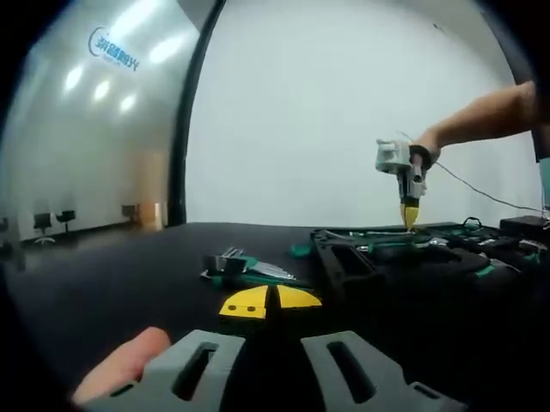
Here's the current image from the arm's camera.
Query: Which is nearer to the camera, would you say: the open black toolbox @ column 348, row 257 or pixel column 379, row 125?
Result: the open black toolbox @ column 348, row 257
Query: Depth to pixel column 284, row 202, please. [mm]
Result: roughly 636 mm
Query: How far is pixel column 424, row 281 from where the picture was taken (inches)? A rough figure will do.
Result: roughly 5 in
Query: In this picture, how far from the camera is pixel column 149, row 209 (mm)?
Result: roughly 522 mm
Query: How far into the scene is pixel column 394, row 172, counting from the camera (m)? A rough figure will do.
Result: roughly 0.34 m
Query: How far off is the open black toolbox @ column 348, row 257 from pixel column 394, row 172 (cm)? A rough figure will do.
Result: roughly 25 cm
